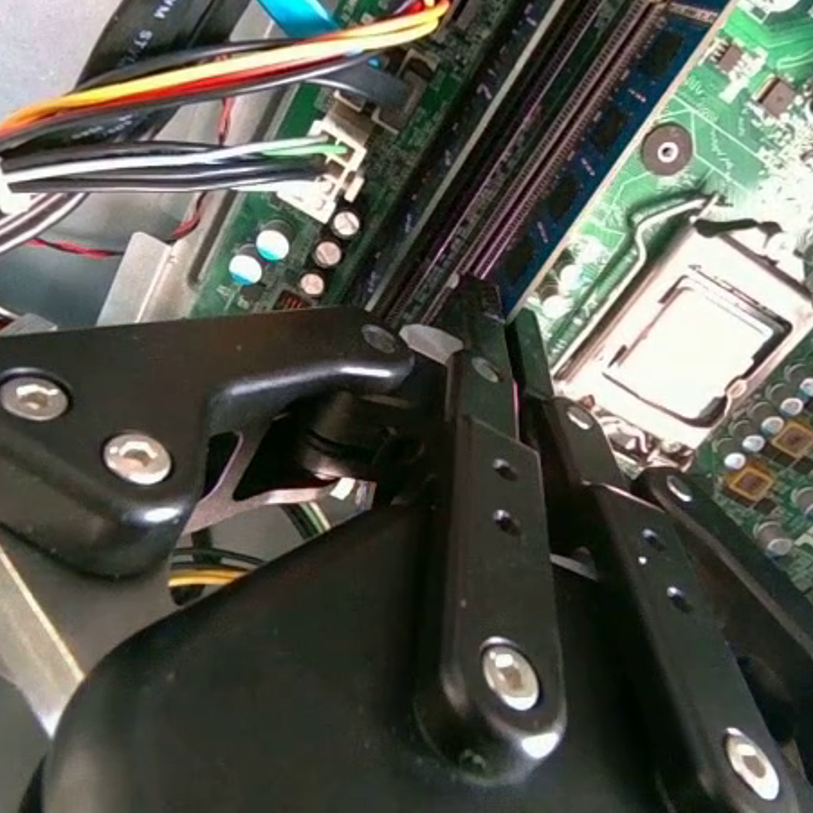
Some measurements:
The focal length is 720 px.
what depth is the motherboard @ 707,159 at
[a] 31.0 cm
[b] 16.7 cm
[b] 16.7 cm
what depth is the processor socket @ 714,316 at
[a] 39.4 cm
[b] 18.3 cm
[b] 18.3 cm
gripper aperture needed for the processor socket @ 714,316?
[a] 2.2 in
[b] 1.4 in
[a] 2.2 in
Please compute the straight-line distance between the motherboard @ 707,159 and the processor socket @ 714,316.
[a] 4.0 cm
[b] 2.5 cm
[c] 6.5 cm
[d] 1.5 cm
[a] 4.0 cm
